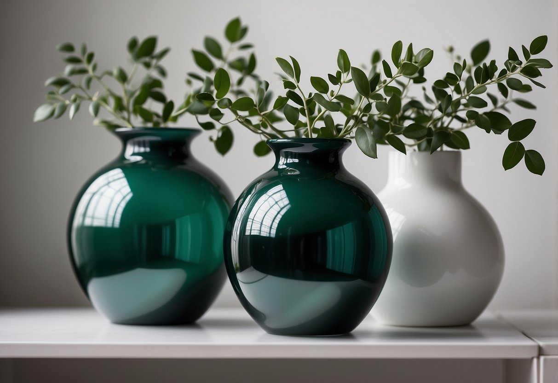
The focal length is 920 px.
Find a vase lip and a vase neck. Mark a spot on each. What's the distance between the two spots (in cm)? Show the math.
Vase lip: pixel (157, 132), depth ≈ 125.1 cm
Vase neck: pixel (156, 143), depth ≈ 125.9 cm
Gap across the image ≈ 1.5 cm
Depth gap = 125.9 - 125.1 = 0.8 cm
Total distance = sqrt(gap across the image^2 + depth gap^2) = sqrt(1.5^2 + 0.8^2) = 1.7 cm
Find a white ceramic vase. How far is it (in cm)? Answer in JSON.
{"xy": [437, 245], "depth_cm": 120.7}
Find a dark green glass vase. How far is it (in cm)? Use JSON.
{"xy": [308, 242], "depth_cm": 110.2}
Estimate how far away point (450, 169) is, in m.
1.261
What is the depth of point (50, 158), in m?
1.568
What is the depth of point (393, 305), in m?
1.229
